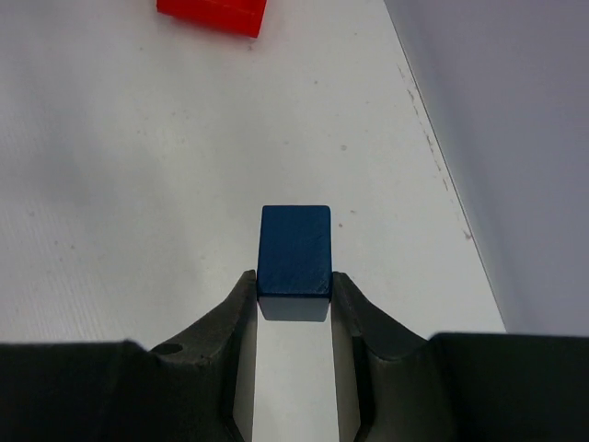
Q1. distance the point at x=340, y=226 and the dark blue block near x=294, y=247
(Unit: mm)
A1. 329 mm

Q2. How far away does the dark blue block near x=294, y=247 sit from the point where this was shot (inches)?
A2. 5.4 in

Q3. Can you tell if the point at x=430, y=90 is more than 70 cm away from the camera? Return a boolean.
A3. False

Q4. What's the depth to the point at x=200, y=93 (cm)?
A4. 42.3 cm

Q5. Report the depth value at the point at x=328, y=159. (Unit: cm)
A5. 46.6 cm

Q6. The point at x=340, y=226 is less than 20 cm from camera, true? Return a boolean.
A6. False

